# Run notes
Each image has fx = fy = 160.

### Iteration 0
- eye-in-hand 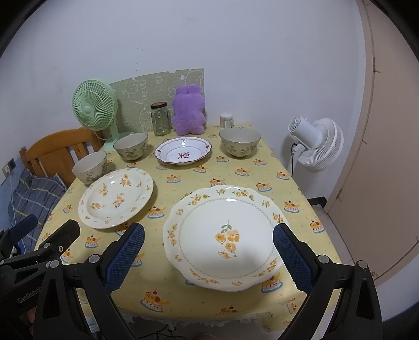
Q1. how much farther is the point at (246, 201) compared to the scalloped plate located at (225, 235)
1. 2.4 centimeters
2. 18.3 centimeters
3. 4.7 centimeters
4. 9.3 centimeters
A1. 3

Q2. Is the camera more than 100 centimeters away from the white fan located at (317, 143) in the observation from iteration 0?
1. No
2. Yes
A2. 1


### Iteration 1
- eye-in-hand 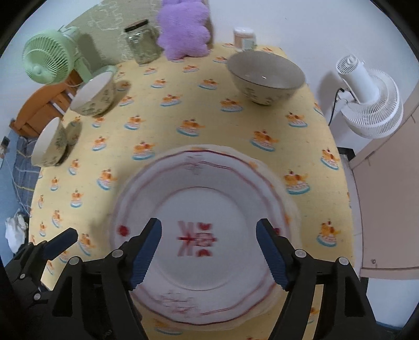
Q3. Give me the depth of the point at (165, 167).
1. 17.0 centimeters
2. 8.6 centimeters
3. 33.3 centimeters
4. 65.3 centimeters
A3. 1

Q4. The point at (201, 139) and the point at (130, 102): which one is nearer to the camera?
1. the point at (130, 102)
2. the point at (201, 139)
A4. 2

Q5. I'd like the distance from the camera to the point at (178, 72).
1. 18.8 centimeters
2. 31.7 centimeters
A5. 2

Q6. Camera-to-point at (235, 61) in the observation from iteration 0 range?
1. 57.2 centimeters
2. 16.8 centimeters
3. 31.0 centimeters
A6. 1

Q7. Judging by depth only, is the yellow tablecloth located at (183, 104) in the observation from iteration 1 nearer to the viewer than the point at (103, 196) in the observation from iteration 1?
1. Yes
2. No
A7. 2

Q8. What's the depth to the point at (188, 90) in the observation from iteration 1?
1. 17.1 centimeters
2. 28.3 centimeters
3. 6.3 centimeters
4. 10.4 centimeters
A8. 2

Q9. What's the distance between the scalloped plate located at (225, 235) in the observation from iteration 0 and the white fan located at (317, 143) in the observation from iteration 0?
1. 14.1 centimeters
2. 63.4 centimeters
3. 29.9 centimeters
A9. 2

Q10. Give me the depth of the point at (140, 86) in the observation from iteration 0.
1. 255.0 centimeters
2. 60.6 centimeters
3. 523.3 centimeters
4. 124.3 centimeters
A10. 2

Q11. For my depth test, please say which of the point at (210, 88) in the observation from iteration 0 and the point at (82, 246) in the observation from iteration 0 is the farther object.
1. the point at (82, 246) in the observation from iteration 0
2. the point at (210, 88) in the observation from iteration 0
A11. 2

